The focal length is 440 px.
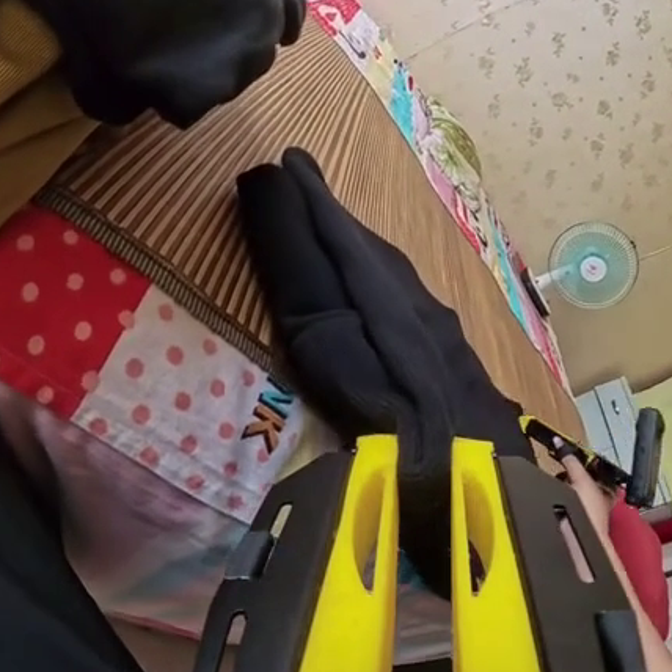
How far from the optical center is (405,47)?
152.2 centimetres

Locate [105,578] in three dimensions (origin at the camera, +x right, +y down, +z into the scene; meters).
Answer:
(-0.197, 0.179, 0.304)

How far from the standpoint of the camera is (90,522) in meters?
0.250

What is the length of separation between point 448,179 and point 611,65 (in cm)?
91.4

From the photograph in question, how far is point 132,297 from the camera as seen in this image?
22.0cm

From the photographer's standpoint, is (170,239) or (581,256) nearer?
(170,239)

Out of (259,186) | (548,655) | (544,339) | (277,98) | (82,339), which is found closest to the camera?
(548,655)

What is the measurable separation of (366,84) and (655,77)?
135.0 centimetres

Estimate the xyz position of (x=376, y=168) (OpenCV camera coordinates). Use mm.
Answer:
(54, -265, 692)

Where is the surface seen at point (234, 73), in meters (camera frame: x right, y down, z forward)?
(-0.041, -0.099, 0.156)

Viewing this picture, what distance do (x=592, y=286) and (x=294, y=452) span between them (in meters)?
1.832

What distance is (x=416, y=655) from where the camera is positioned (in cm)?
50.6

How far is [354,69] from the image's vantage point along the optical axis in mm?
887

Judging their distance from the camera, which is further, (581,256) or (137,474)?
(581,256)

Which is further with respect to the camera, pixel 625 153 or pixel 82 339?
pixel 625 153

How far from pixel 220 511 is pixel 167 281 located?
0.432 ft

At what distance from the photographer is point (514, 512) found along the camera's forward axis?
8.4 cm

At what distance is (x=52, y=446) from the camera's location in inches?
8.12

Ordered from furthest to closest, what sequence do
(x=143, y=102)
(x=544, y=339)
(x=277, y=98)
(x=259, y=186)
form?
(x=544, y=339)
(x=277, y=98)
(x=259, y=186)
(x=143, y=102)

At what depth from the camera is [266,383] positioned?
26.9cm

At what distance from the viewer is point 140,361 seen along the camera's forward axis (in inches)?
8.53

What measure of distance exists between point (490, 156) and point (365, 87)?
1069mm

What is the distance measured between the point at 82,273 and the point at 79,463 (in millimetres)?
97
